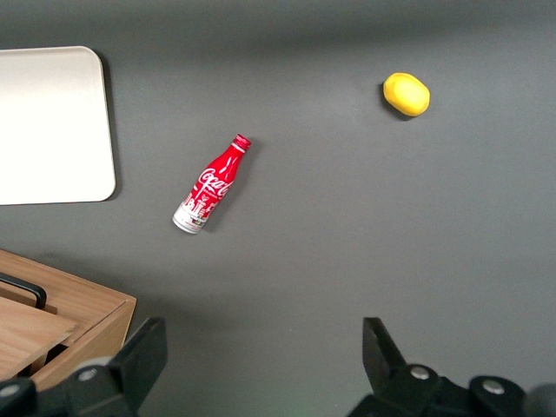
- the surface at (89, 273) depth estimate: 63.8 cm.
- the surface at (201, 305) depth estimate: 64.2 cm.
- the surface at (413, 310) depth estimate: 63.2 cm.
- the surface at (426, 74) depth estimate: 57.0 cm.
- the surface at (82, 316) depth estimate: 52.7 cm.
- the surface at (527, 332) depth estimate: 63.4 cm.
